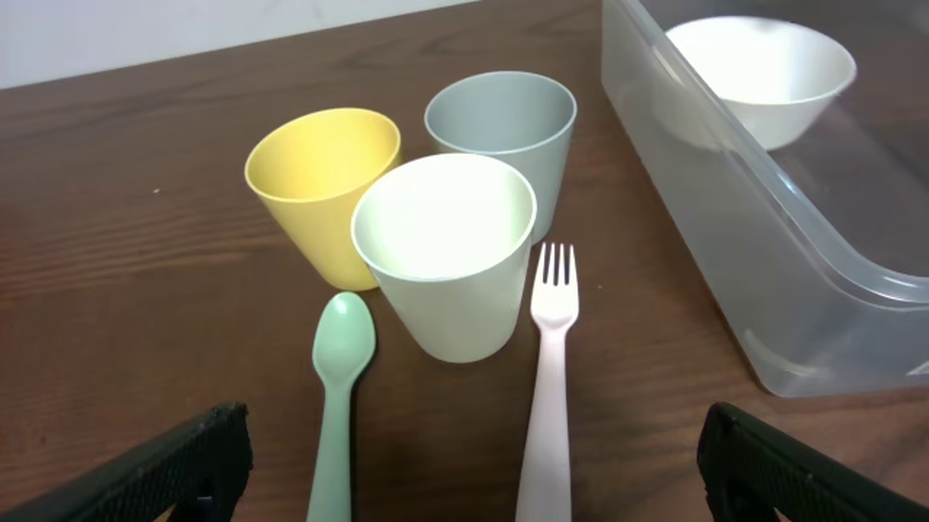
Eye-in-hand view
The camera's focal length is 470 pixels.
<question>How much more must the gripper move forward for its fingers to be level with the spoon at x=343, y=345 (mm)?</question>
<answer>About 133 millimetres</answer>
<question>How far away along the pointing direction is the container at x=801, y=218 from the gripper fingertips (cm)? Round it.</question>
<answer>About 9 centimetres</answer>
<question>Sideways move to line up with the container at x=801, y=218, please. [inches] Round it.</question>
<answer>Right 5 inches</answer>
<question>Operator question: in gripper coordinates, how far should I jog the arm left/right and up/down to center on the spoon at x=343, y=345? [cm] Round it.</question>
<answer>Left 6 centimetres, down 8 centimetres</answer>
